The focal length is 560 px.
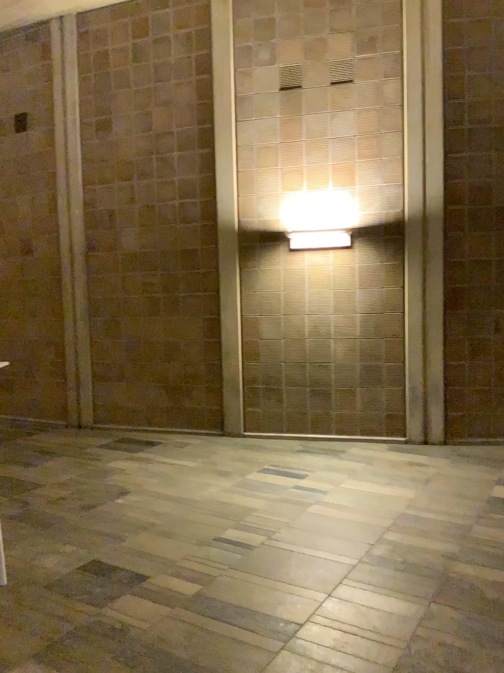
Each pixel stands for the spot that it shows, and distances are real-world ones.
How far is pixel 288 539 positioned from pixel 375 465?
62.6 inches

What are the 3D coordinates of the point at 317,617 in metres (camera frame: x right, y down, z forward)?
(0.30, 1.32, 2.55)

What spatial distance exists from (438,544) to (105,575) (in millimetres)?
1910

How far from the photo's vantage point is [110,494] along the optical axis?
4.22 m

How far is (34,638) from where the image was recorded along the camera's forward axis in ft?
8.03

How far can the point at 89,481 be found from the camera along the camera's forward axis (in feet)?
14.8

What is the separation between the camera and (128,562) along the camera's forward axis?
3.14 m

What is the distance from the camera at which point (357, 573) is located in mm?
2961

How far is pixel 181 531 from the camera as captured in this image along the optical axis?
140 inches

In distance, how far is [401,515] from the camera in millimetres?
3721

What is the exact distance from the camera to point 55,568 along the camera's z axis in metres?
3.09

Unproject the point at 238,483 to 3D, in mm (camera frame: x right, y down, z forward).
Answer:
(-96, 1230, 4445)

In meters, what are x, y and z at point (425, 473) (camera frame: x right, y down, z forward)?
(1.41, 1.16, 4.51)

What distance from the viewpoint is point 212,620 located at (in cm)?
256
